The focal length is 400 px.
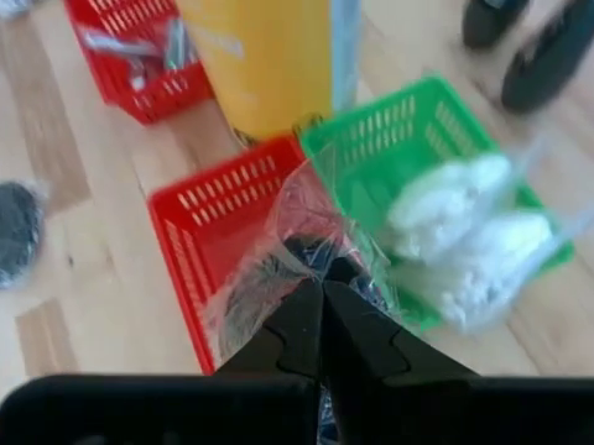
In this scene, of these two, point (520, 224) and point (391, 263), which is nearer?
point (520, 224)

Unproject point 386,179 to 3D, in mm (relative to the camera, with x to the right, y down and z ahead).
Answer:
(72, -34, 326)

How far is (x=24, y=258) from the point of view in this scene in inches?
12.92

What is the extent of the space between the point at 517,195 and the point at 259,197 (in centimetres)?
18.1

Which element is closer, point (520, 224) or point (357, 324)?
point (357, 324)

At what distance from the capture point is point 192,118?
367mm

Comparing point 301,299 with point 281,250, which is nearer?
point 301,299

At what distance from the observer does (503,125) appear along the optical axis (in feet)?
1.101

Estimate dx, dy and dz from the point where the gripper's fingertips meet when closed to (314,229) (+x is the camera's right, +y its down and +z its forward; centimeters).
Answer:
(-0.1, -1.7, 2.2)

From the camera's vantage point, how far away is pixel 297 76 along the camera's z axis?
0.774ft

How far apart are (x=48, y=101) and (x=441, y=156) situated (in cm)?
37.4

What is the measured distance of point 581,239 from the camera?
29.7 cm

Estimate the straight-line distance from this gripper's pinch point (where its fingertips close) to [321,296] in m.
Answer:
0.018

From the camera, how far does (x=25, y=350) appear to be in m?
0.304

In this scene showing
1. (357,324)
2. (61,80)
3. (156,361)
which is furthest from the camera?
(61,80)

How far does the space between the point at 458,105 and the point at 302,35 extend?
0.130 metres

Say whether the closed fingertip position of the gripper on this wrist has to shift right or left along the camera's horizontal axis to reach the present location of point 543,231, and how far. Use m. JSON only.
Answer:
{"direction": "right", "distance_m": 0.134}

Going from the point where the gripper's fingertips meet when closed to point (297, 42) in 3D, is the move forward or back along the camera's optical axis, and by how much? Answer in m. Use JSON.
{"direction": "forward", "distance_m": 0.103}

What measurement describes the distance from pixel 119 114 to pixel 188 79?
93mm

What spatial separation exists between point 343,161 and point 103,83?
0.675 ft

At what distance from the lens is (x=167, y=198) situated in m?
0.281

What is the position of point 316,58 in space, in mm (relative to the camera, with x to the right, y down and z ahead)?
(11, -93, 229)

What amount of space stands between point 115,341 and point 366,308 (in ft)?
0.901

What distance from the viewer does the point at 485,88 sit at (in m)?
0.350

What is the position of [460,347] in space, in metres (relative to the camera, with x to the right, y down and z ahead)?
(0.112, 0.086, 0.278)

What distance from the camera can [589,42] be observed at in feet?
0.865

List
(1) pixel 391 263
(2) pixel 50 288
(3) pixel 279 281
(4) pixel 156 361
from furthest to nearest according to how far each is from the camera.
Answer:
(2) pixel 50 288
(4) pixel 156 361
(1) pixel 391 263
(3) pixel 279 281
